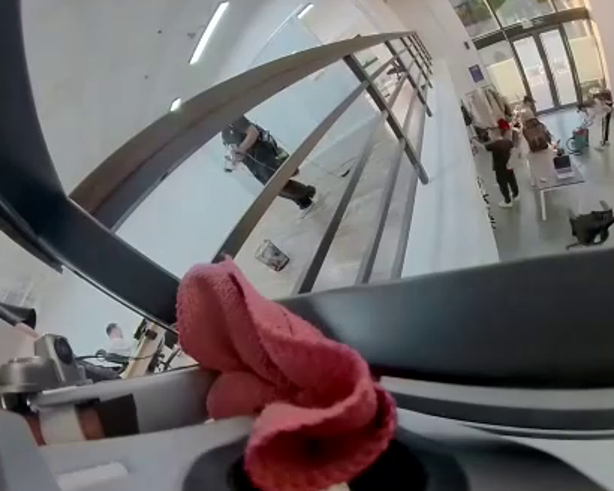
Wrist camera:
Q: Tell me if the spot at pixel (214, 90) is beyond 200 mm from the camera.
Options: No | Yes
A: Yes
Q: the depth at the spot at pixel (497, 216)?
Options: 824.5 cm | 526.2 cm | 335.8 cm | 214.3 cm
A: 335.8 cm
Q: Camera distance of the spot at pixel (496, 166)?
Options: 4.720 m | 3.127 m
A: 3.127 m
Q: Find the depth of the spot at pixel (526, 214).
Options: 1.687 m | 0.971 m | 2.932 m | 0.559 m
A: 2.932 m
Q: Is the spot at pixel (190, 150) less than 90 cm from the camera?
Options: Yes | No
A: Yes
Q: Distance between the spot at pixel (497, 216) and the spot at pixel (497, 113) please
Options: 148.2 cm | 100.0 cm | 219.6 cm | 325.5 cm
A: 325.5 cm
